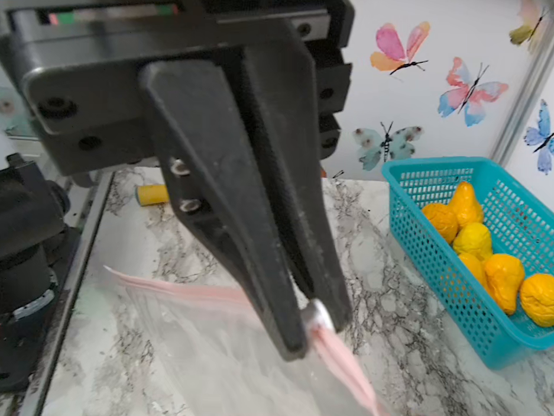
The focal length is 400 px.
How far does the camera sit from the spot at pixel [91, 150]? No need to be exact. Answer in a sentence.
It's about 12 cm away.
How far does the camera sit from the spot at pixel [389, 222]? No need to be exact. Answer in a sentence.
It's about 63 cm away.
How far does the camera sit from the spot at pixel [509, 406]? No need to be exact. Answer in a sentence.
It's about 42 cm away.
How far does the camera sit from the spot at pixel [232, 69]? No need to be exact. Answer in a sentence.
It's about 11 cm away.
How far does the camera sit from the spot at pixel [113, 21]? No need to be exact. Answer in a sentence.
It's about 11 cm away.
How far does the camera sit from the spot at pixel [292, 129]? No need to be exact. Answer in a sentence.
It's about 11 cm away.
